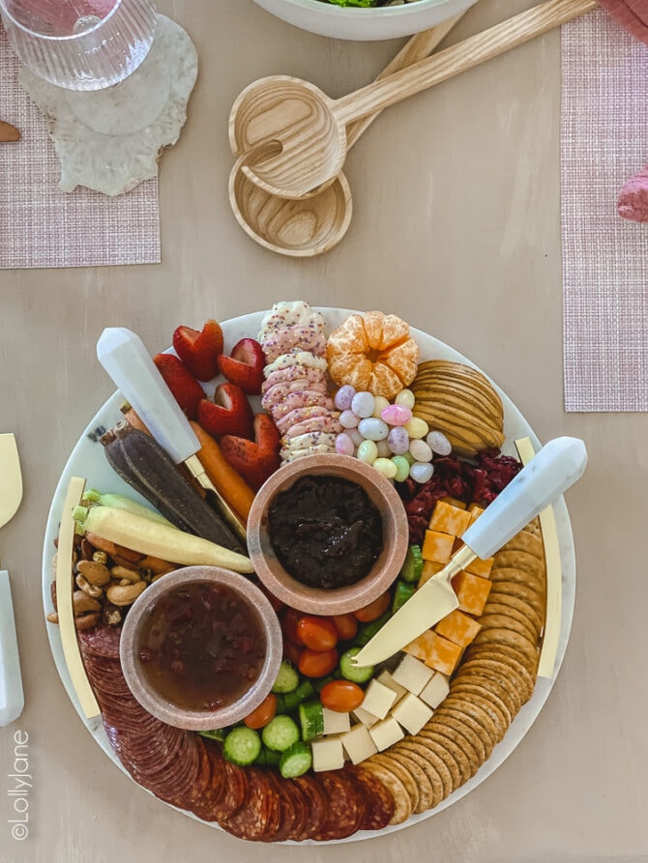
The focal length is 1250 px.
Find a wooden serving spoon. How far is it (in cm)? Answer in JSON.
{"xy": [320, 202], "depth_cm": 91.9}
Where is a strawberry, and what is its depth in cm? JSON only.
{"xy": [254, 451], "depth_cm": 83.4}
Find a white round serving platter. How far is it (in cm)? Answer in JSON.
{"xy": [112, 482], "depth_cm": 86.3}
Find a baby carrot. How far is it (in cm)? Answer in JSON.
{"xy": [223, 474], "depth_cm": 84.7}
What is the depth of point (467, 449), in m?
0.849
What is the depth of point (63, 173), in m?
0.909
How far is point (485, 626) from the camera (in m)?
0.838
